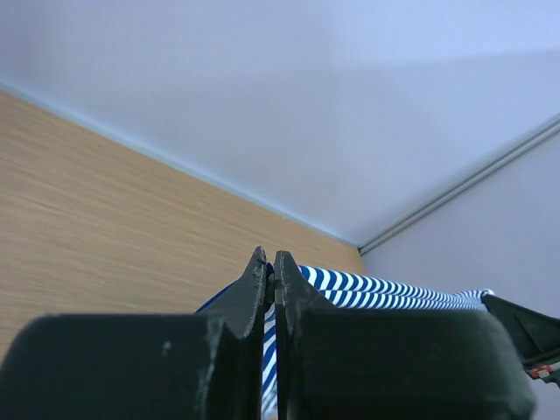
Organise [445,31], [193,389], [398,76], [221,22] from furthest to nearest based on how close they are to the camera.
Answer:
1. [398,76]
2. [445,31]
3. [221,22]
4. [193,389]

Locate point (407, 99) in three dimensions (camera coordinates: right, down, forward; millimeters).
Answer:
(278, -248, 753)

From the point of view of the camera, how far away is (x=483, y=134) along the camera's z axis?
0.861 m

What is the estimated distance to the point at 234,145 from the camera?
0.791 meters

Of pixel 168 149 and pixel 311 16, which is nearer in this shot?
pixel 311 16

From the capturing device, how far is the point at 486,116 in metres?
0.820

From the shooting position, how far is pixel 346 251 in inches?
42.93

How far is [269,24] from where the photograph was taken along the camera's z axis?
1.964 feet

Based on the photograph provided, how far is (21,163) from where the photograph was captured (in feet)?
1.793

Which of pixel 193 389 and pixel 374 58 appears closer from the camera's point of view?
pixel 193 389

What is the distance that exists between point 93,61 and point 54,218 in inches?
11.42

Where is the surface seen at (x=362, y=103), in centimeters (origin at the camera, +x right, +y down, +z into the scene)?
(17.8, -23.6, 74.6)

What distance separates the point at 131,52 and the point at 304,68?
0.317 m

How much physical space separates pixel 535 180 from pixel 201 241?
83.0cm

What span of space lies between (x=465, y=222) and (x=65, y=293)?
958mm

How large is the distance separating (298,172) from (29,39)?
0.594 metres

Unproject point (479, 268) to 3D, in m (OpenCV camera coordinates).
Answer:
(0.520, 0.147, 0.890)

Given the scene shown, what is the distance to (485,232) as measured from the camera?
0.909m

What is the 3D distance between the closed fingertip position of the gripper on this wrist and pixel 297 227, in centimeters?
83.1

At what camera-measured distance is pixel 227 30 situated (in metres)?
0.596

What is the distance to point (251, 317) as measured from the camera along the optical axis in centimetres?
7.4

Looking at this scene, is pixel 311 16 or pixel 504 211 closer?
pixel 311 16

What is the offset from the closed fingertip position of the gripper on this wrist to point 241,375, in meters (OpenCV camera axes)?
(-0.003, 0.007, -0.097)

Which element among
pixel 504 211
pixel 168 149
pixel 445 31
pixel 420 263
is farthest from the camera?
pixel 420 263

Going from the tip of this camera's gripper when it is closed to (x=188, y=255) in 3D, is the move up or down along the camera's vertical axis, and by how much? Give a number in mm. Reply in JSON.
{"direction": "down", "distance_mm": 67}

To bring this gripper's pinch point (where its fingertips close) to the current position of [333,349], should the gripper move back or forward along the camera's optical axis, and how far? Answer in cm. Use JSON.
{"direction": "back", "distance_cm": 11.8}

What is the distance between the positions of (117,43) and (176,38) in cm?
10.1
